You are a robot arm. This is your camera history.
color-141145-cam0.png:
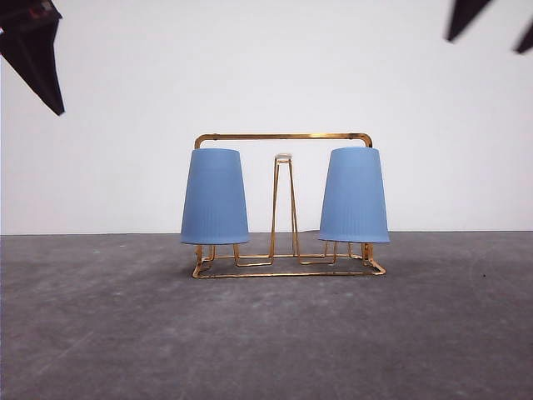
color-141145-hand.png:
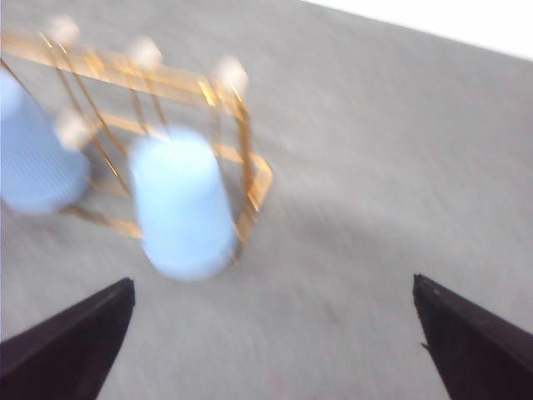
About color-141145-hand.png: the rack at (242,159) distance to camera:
12.8 in.
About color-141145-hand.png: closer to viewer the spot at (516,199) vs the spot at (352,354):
The spot at (352,354).
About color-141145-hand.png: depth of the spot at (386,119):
18.6 in.
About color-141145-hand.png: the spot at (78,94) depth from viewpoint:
18.9 in.
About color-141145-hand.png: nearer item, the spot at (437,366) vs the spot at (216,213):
The spot at (437,366).
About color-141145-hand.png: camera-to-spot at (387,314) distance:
13.9 in.
